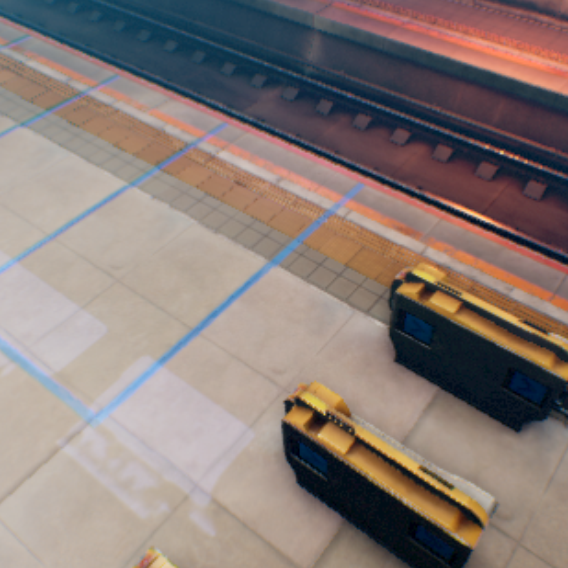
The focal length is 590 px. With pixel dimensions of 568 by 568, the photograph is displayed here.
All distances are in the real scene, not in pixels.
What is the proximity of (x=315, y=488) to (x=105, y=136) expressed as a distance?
774cm

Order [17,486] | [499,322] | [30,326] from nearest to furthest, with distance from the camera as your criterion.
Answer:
[499,322] < [17,486] < [30,326]

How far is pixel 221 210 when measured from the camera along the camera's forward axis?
944 cm

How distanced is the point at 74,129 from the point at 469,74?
8.06 meters

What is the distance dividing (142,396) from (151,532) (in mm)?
1662

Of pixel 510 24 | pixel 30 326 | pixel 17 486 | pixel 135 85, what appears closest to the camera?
pixel 17 486

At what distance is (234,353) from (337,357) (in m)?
1.31

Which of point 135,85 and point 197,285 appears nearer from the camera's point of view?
point 197,285

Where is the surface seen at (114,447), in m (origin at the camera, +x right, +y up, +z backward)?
(-1.88, -1.85, -6.68)

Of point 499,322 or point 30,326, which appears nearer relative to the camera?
point 499,322

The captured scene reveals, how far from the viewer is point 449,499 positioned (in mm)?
4725

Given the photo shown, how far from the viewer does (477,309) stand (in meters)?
6.06

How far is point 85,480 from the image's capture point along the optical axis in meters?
6.43

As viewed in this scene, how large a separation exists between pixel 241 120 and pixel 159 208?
4.38 metres

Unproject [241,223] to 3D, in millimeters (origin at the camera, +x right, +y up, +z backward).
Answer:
(-630, 927, -9210)

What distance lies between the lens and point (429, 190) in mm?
11494

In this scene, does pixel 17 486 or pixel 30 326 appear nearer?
pixel 17 486

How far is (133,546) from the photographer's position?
19.4ft

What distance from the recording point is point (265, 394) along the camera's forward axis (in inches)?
278

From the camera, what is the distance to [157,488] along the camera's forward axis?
6328 millimetres

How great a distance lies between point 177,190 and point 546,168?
765cm

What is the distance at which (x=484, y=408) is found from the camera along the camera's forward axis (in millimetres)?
6661

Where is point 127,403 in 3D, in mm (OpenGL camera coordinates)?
(-1837, -1433, -7069)
